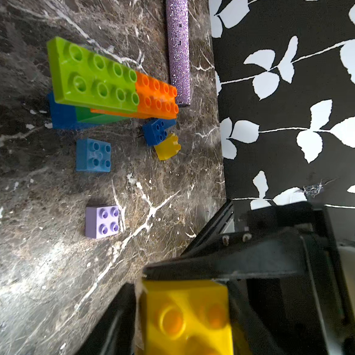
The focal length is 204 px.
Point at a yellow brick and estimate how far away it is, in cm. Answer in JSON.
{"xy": [185, 316], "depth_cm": 7.6}
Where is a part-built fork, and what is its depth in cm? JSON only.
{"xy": [109, 83], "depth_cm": 14.1}
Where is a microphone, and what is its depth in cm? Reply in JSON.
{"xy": [178, 45], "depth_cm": 37.6}
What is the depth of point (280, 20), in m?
0.61
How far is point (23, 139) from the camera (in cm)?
18.0
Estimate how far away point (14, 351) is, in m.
0.17
